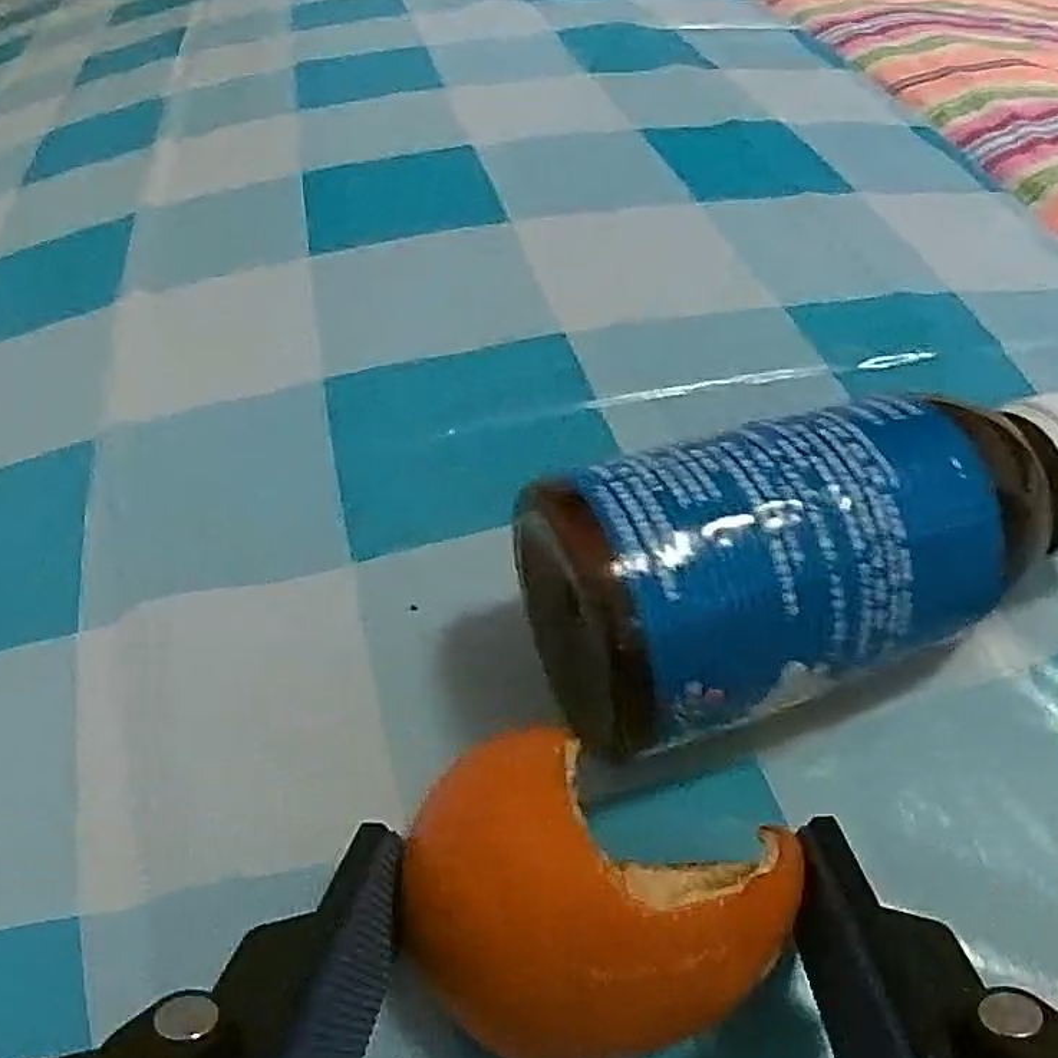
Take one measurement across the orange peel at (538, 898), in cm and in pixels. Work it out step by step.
Real size ≈ 4.5 cm
Edge pixels: (406, 840), (750, 991)
Size in pixels = √((750 - 406)² + (991 - 840)²) = 376 px
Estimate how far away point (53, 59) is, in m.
0.34
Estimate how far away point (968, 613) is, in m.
0.13
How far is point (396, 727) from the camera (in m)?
0.14
